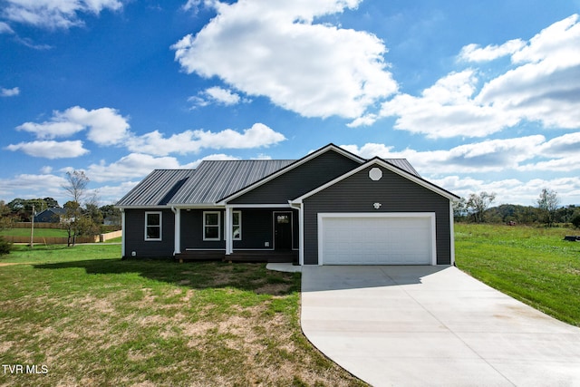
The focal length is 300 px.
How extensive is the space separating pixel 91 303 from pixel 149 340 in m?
3.11

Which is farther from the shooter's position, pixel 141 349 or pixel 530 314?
pixel 530 314

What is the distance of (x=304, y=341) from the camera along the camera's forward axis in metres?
5.24

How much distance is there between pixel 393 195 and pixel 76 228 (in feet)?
94.2

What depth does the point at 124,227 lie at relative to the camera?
15227mm

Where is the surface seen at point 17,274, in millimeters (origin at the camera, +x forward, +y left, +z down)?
(11164, 10189, 3018)

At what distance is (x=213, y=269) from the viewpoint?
11578 mm

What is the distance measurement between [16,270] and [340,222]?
1318 cm

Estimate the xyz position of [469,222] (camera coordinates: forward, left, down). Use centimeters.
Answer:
(5100, -3075, 496)

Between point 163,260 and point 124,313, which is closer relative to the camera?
point 124,313

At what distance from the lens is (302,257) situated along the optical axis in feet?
39.6

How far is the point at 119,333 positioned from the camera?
19.3ft

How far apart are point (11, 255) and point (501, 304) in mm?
26370

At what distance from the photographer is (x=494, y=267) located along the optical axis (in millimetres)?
11570

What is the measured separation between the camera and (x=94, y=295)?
811 cm

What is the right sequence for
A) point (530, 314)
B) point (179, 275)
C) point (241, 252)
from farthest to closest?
point (241, 252)
point (179, 275)
point (530, 314)

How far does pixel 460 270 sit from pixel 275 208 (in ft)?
27.4

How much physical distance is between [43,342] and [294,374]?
16.5 ft

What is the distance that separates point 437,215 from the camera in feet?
39.1

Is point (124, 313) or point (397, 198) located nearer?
point (124, 313)

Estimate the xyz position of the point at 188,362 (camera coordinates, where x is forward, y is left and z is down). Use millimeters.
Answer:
(4754, 1610, 2700)

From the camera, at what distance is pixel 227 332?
5.72 metres

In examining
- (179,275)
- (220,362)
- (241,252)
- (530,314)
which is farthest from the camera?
(241,252)
